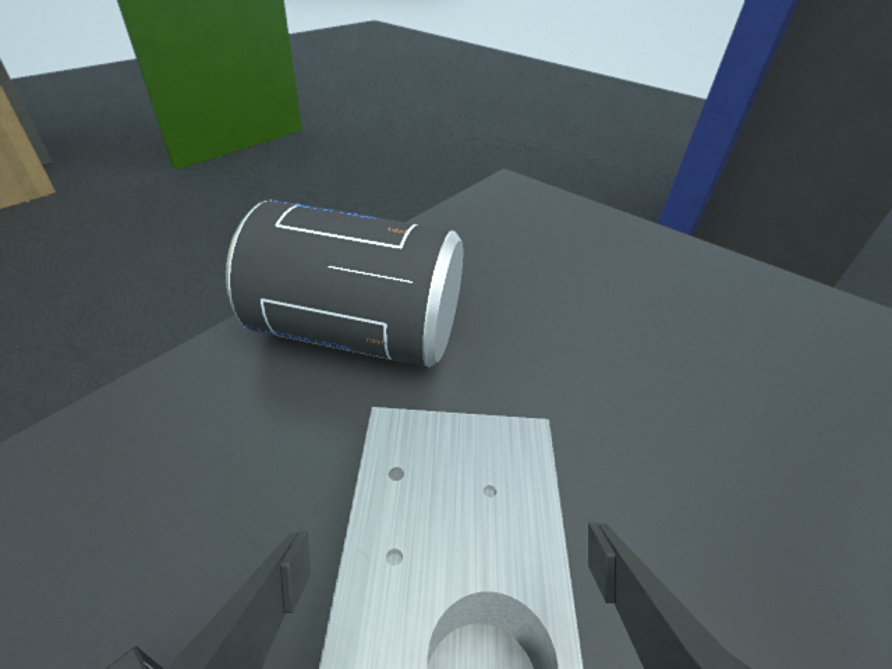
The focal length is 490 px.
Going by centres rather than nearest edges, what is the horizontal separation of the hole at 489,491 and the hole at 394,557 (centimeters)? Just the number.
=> 4
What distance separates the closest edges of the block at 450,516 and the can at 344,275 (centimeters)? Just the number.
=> 4
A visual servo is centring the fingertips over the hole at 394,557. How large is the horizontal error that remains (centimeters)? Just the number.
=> 2
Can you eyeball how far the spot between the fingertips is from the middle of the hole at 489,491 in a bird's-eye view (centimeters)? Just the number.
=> 4
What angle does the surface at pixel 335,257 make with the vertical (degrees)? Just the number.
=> 56
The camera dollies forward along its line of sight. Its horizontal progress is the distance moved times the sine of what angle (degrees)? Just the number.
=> 48
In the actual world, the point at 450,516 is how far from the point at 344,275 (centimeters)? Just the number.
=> 12
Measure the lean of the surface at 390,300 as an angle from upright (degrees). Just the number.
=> 32
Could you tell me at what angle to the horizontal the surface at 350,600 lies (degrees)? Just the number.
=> 0
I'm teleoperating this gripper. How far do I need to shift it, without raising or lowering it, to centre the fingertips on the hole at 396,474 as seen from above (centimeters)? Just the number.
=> 5
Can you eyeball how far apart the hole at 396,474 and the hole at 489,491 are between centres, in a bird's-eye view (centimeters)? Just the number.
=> 4
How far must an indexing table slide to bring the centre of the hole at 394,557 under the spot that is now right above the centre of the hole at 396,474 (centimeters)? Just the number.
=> 3
